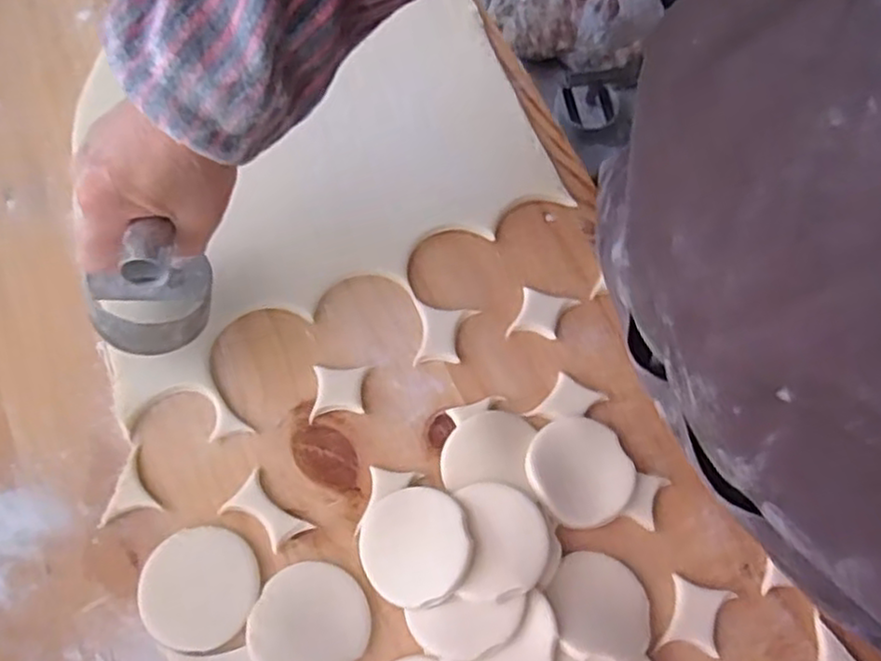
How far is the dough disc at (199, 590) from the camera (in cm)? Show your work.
Edges: (199, 526), (199, 653)
Physical size: about 7.7 cm
Apparent size = 653 - 526 = 127 px
Focal length: about 710 px
Distance = focal length * physical size / apparent size = 710 * 7.7 / 127 = 43.0 cm
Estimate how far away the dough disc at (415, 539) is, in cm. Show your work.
Edges: (415, 486), (415, 608)
Physical size: about 7.5 cm
Apparent size = 608 - 486 = 122 px
Distance = focal length * physical size / apparent size = 710 * 7.5 / 122 = 43.6 cm
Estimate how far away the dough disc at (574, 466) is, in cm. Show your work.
Edges: (580, 416), (580, 529)
Physical size: about 7.4 cm
Apparent size = 529 - 416 = 113 px
Distance = focal length * physical size / apparent size = 710 * 7.4 / 113 = 46.5 cm
